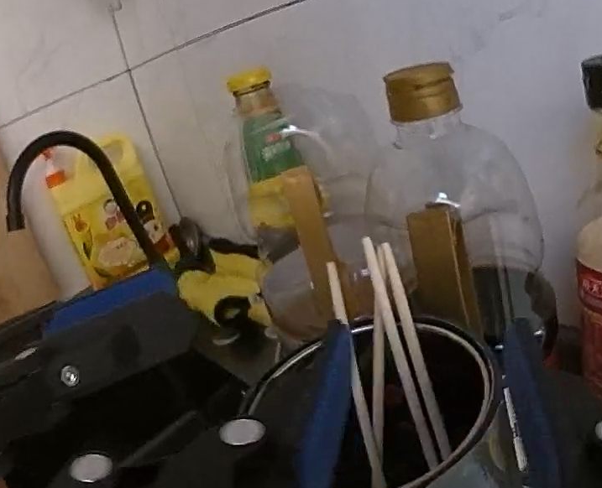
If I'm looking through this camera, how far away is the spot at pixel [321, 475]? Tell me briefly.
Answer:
Looks like 3.5 in.
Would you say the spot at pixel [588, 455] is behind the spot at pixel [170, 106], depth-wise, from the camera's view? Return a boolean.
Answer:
False
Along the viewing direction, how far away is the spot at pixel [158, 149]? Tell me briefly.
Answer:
It's about 31.0 in away.
